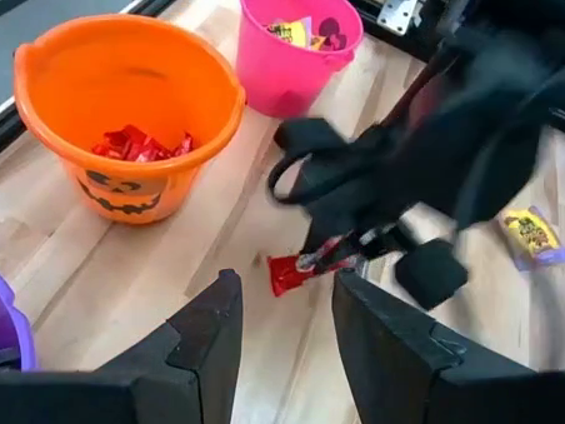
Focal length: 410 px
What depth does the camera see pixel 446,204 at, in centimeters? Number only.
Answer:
22
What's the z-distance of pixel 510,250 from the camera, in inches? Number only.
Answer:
20
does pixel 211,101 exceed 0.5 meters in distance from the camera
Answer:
no
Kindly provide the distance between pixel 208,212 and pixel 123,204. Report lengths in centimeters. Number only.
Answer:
11
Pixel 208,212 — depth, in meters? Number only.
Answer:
0.42
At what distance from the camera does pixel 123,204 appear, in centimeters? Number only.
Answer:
33
